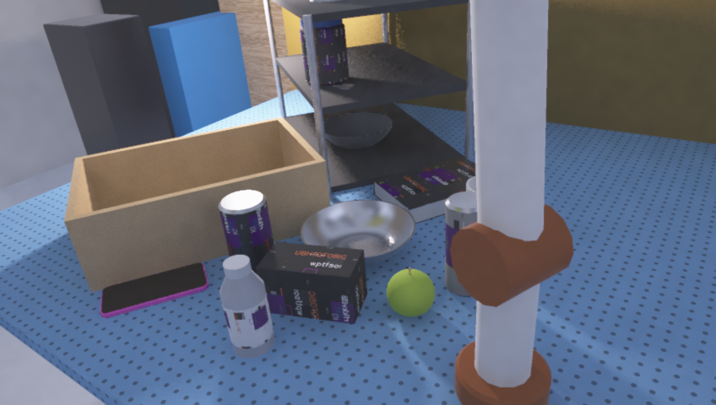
Now find how far the bottle located at 246,309 is from the bowl located at 357,128. Answer in centimeters. Answer in JSON. -> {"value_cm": 71.1}
Which is nearer in depth, the spot at 350,274 or the book located at 425,186? Answer in JSON. -> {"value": "spot at 350,274"}
Has the box located at 314,281 got more than 30 cm of space between it and the camera? Answer in JSON. -> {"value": true}
Depth reading at the bowl located at 357,128 (centimeters)? Answer in JSON. -> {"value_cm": 123.3}
How far do you reckon the book located at 425,186 is from the spot at 65,266 (centimeters)? Answer in JSON. -> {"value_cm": 60.8}
Based on this photo, what's the distance between the box located at 314,281 and the spot at 571,340 (centimeters)? Answer in JSON. -> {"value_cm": 31.1}
Measure the spot at 350,274 to the spot at 333,191, straight line. Answer in centimeters. Answer in JSON. -> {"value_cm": 38.2}
